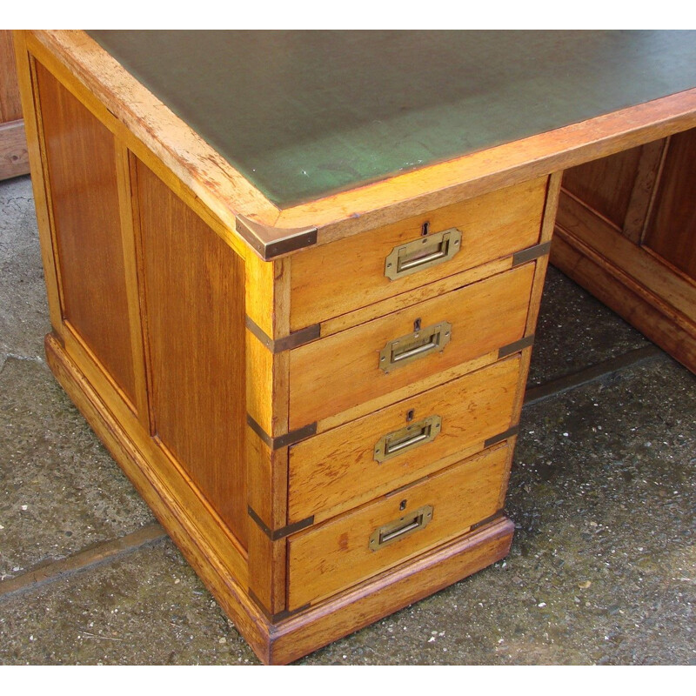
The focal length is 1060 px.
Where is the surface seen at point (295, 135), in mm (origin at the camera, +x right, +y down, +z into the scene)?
(-80, -325, 1623)

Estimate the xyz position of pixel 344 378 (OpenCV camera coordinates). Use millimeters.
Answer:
(-6, 48, 1657)

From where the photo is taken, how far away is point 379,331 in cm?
165

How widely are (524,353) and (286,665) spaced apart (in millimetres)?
718

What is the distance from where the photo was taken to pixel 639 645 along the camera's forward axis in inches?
80.0

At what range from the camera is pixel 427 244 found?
161cm

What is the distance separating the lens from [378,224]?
1.46 meters

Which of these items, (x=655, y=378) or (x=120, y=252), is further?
(x=655, y=378)

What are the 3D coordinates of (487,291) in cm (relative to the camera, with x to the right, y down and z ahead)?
(23, -9, 175)

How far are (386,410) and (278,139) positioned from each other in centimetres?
48

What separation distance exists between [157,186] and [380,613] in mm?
910

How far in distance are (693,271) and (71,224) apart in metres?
1.48

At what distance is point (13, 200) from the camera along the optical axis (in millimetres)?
3238

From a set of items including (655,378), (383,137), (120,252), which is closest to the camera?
(383,137)

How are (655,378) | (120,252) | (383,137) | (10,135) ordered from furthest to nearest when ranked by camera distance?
(10,135) > (655,378) > (120,252) > (383,137)

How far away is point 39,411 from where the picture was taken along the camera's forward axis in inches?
97.4

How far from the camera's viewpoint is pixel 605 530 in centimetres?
226

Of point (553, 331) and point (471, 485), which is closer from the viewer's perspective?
point (471, 485)

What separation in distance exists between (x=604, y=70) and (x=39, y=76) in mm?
1048

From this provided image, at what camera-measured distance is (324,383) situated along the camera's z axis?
5.36ft

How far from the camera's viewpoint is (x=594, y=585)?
2148 mm

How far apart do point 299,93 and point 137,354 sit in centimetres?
63

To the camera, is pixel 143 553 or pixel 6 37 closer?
pixel 143 553
